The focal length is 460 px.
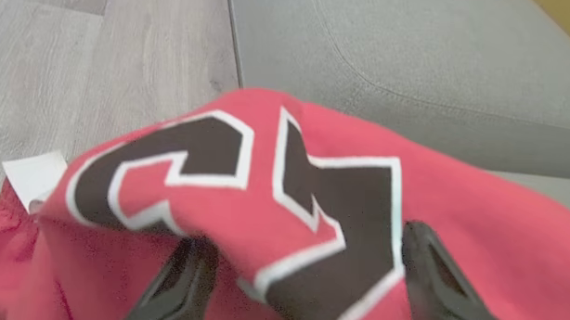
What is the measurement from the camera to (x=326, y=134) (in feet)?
0.439

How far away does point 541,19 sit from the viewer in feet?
2.655

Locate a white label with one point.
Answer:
[34,175]

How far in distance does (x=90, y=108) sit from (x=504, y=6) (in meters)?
0.748

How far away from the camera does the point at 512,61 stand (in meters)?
0.632

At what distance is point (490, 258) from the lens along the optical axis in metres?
0.123

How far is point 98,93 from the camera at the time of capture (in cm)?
87.8

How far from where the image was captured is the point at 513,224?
0.124 m

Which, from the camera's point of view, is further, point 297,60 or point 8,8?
point 8,8

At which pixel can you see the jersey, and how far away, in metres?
(362, 200), 0.119 metres

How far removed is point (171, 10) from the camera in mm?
1165

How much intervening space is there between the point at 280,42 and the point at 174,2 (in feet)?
2.199

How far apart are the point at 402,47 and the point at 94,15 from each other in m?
0.773

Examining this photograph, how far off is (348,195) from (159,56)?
0.967m

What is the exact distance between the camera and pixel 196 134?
0.111m

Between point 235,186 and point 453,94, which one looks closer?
point 235,186

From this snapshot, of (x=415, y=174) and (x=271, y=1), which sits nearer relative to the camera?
(x=415, y=174)

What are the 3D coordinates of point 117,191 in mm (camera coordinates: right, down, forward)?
(-35, 7, 100)

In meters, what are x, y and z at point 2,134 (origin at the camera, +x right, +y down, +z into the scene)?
(-0.444, -0.039, 0.745)
